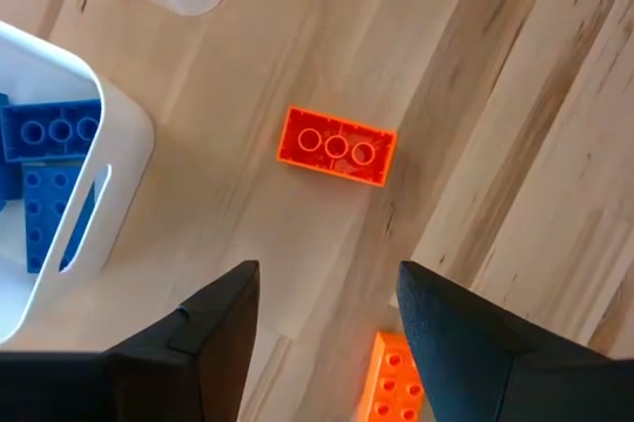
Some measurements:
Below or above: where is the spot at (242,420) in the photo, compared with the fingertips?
Below
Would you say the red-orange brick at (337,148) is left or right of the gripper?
Right
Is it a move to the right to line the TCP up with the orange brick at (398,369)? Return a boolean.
True
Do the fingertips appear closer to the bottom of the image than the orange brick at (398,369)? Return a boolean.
False
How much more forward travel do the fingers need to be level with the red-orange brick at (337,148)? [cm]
12.7 centimetres
